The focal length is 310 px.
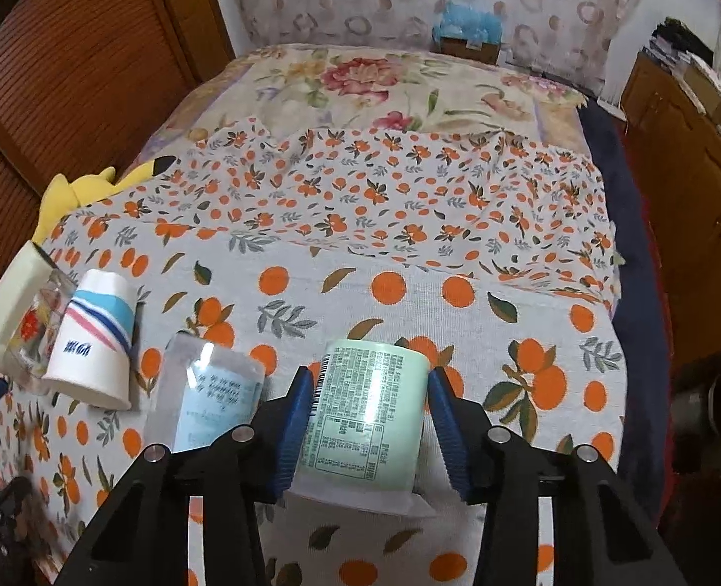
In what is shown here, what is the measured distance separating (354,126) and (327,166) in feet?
0.561

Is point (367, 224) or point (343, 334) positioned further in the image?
point (367, 224)

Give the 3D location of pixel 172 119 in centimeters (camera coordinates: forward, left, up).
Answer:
(71.9, 59.5, 54.8)

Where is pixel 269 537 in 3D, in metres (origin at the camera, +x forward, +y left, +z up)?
(0.127, 0.053, -0.137)

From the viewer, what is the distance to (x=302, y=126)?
27.42 inches

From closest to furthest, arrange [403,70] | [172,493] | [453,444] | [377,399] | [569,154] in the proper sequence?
[172,493]
[453,444]
[377,399]
[569,154]
[403,70]

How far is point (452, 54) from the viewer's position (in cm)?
113.7

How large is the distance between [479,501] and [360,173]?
0.609 m

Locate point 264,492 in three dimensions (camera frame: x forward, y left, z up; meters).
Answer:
(0.062, 0.024, -0.049)

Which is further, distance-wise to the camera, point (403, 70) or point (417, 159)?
point (403, 70)

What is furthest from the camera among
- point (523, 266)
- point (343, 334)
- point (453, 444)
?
point (523, 266)

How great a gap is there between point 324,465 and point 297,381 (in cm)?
3.2

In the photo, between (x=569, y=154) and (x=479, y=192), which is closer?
(x=479, y=192)

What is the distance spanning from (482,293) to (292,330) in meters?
0.117

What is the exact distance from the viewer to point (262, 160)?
0.583 meters

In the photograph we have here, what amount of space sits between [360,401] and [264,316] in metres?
0.103

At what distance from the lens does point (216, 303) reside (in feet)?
0.630

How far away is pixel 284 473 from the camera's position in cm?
7.1

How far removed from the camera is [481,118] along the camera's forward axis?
66.1 cm

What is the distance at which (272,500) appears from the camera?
6.3 centimetres

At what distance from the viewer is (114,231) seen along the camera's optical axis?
0.241 m

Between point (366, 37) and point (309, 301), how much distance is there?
1911 millimetres

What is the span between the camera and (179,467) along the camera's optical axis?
0.063 meters
